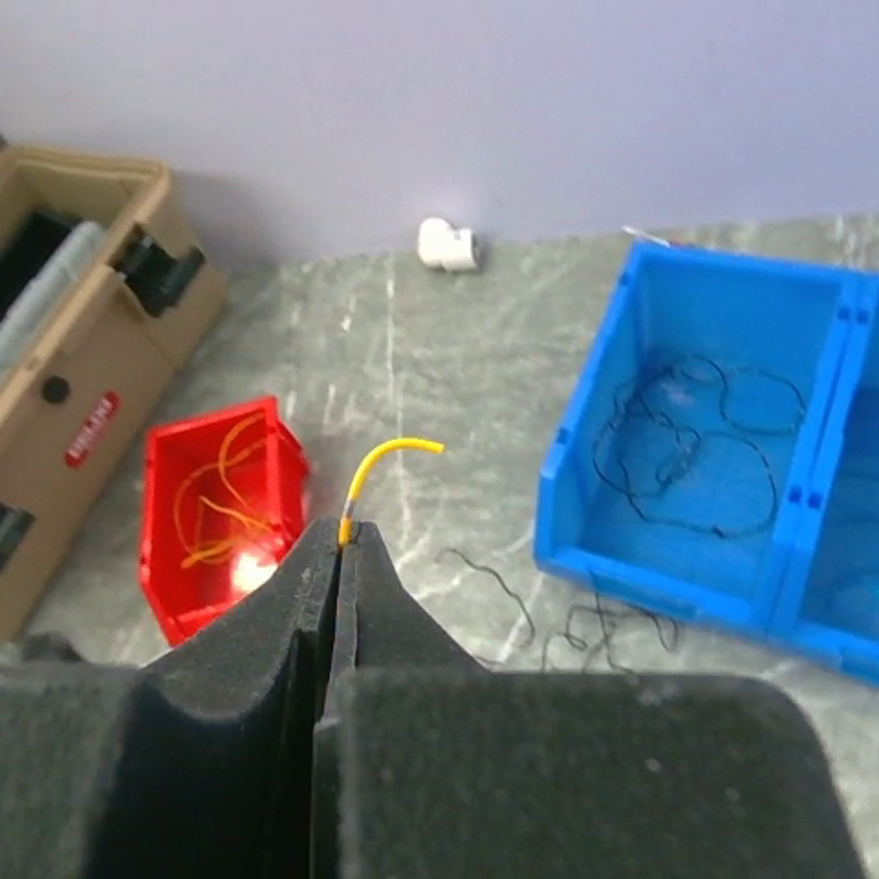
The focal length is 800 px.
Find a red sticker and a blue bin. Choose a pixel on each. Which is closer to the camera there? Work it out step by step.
Red sticker: pixel (92, 429), depth ≈ 71.8 cm
Blue bin: pixel (680, 462), depth ≈ 60.0 cm
Depths: 60.0 < 71.8
Answer: blue bin
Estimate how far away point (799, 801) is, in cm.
3.0
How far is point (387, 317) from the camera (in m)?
0.770
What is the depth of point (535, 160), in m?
0.693
